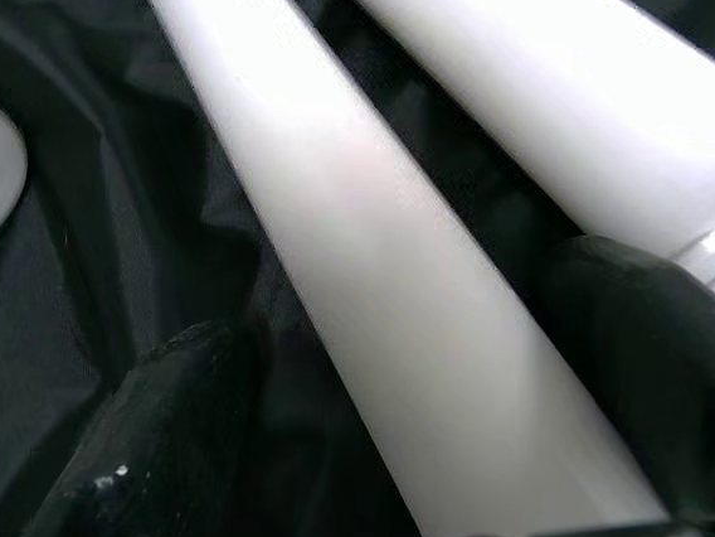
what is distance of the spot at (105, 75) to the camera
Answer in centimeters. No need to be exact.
roughly 14 centimeters
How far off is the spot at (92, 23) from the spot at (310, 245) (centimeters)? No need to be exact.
roughly 11 centimeters
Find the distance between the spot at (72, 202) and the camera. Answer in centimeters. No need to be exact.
roughly 12 centimeters
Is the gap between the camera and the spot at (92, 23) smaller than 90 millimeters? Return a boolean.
false
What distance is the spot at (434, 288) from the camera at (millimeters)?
roughly 85 millimeters
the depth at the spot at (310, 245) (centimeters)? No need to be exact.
roughly 9 centimeters
